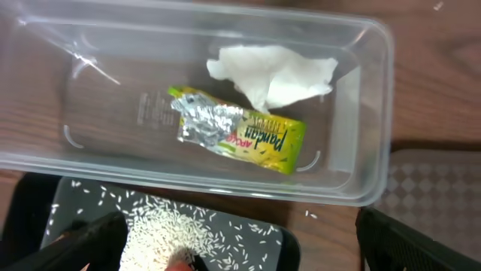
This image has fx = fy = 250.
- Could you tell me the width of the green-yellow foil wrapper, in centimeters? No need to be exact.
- 5 centimeters
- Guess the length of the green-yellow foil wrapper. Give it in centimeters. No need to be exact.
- 12 centimeters
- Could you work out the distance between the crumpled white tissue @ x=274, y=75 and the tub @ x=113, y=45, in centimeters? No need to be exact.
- 18 centimeters
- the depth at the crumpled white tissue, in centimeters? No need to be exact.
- 21 centimeters
